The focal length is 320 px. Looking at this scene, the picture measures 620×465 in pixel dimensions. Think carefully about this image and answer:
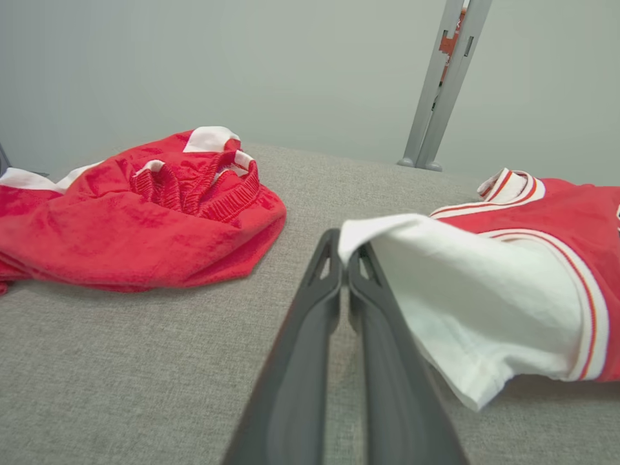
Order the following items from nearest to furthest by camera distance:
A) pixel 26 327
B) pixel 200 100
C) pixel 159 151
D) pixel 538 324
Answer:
pixel 538 324, pixel 26 327, pixel 159 151, pixel 200 100

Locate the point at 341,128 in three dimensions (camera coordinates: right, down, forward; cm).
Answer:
(7.0, -22.9, 68.2)

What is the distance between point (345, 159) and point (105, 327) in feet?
1.002

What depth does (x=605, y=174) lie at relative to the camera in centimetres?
66.9

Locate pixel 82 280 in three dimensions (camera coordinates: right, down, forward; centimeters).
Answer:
(-13.2, 2.8, 19.0)

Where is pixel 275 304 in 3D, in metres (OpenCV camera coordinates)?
(-0.022, 0.047, 0.208)

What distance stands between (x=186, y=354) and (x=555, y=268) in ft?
0.619

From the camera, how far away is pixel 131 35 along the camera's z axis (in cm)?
60.9

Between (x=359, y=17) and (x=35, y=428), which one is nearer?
(x=35, y=428)

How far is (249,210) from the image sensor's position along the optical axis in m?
0.232

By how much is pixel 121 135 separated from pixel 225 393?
0.767 metres

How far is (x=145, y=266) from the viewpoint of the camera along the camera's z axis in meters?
0.195

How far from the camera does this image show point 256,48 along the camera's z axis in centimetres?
60.0

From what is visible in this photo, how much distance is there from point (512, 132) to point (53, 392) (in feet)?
2.628

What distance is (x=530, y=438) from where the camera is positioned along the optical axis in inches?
6.13

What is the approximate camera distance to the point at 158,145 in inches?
12.74

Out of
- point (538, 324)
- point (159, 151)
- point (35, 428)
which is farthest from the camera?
point (159, 151)

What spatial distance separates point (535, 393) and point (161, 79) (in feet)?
2.534

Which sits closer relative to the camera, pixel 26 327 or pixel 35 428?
pixel 35 428

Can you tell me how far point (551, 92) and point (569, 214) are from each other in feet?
1.914

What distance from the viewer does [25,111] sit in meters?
0.732

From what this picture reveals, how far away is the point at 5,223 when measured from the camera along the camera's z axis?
0.214 meters

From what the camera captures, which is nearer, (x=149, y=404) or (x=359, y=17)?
(x=149, y=404)
